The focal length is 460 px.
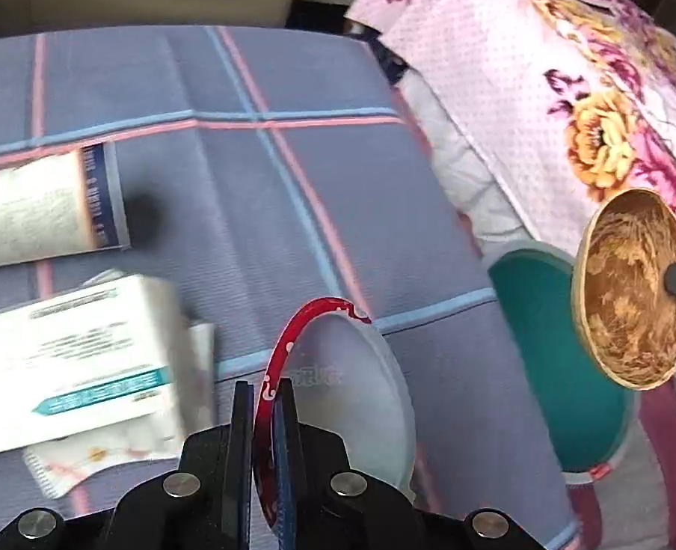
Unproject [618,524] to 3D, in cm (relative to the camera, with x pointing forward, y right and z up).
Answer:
(43.7, 37.0, -30.3)

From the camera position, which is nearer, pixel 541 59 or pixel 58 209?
pixel 58 209

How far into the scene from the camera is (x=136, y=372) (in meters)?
0.163

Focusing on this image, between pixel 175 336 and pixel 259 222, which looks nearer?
pixel 175 336

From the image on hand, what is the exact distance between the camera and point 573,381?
47.5 centimetres

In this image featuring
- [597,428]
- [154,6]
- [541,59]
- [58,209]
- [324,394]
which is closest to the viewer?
[324,394]

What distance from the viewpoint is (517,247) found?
418mm

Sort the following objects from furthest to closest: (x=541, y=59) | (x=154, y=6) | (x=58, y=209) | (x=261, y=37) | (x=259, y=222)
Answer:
(x=154, y=6) → (x=541, y=59) → (x=261, y=37) → (x=259, y=222) → (x=58, y=209)

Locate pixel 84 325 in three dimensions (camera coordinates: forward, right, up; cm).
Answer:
(16.5, -10.2, -2.1)

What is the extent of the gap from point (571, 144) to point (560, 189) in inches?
2.20

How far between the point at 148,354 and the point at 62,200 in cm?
8.0

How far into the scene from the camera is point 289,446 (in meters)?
0.091

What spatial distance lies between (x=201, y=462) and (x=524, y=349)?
526 millimetres

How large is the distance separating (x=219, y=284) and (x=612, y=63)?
60.5 centimetres

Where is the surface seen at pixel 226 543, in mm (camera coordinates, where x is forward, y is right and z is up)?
(63, -16, -43)

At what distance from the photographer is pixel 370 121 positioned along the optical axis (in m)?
0.349

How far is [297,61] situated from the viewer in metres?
0.366

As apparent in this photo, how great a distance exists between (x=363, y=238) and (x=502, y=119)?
373 mm

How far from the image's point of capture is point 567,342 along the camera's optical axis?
48.3 cm

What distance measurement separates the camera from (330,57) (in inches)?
15.17

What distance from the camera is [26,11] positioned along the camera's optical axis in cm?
68.3

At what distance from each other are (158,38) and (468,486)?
38.9 centimetres
